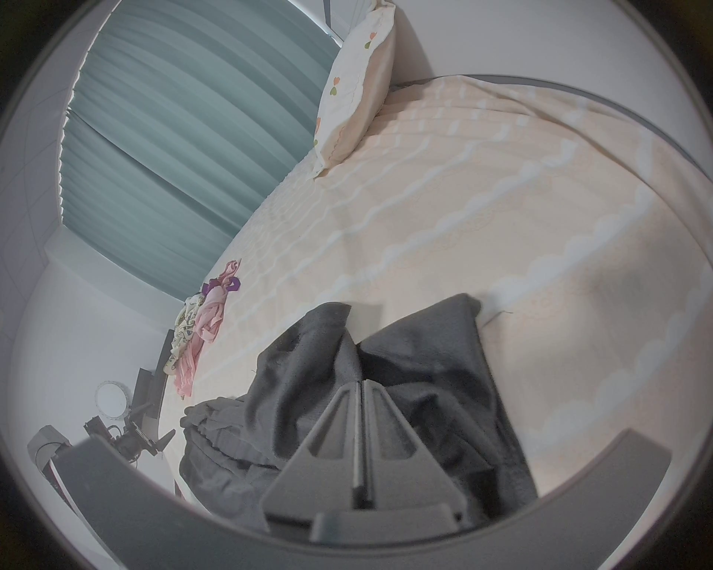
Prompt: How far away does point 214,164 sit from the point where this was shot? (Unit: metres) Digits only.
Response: 1.082

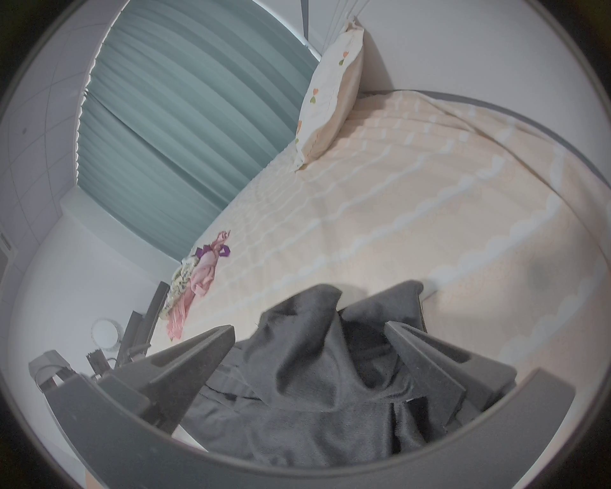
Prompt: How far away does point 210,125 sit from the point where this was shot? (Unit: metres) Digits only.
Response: 1.103

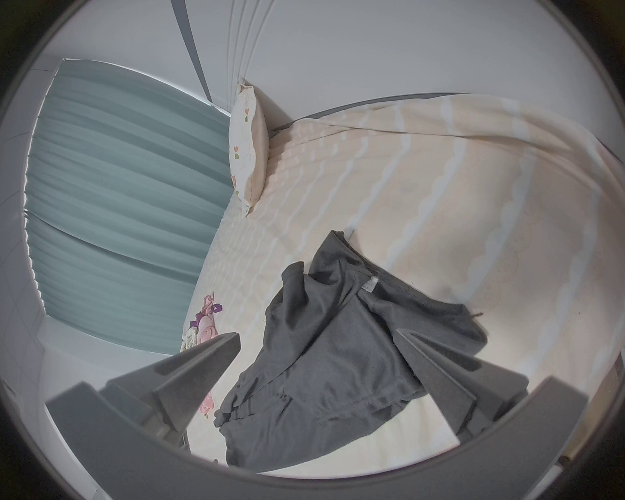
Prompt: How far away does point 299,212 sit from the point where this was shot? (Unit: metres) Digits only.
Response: 0.334

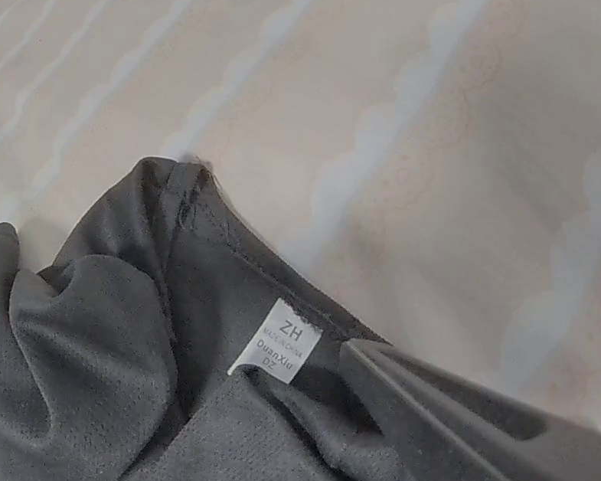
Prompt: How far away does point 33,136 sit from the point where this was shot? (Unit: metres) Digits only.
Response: 0.209

